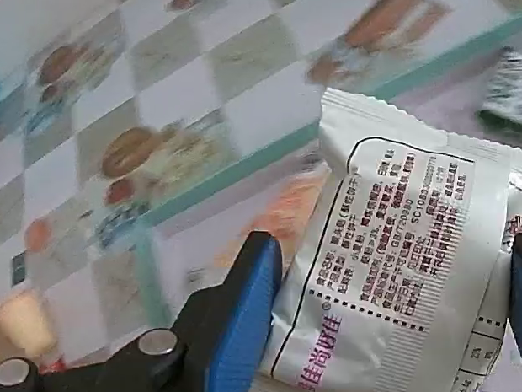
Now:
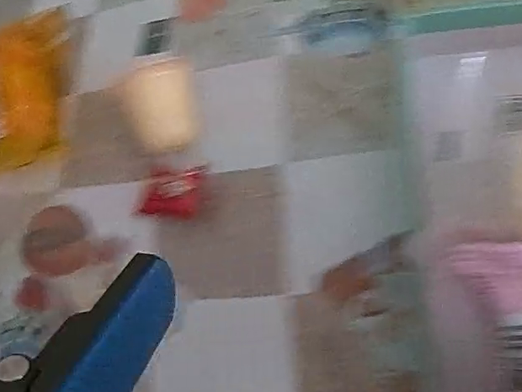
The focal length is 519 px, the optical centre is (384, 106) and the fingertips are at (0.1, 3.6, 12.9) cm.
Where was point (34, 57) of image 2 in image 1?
out of view
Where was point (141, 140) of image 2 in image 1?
[23, 351]
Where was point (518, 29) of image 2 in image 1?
[225, 194]
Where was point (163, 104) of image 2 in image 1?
[27, 324]
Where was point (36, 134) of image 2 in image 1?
out of view
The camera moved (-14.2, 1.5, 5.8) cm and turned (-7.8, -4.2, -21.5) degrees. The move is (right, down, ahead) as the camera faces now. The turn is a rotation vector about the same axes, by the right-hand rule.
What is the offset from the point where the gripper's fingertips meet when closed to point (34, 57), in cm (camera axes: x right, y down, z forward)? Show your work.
In image 1: out of view, so can't triangulate
Estimated depth ≈ 25.6 cm
Right of the camera ≈ -20.7 cm
Down from the camera ≈ -2.9 cm
Offset = (right, down, depth) - fingertips = (-20.7, -2.9, 25.6) - (0.1, 3.6, 12.9) = (-20.8, -6.5, 12.7) cm
Between the fingers? no
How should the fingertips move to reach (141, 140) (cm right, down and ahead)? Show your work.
In image 1: (23, 351)
Lens distortion: too large to triangulate
Estimated depth ≈ 23.1 cm
Right of the camera ≈ -11.8 cm
Down from the camera ≈ 1.6 cm
Offset = (right, down, depth) - fingertips = (-11.8, 1.6, 23.1) - (0.1, 3.6, 12.9) = (-11.9, -2.0, 10.2) cm
Between the fingers? no
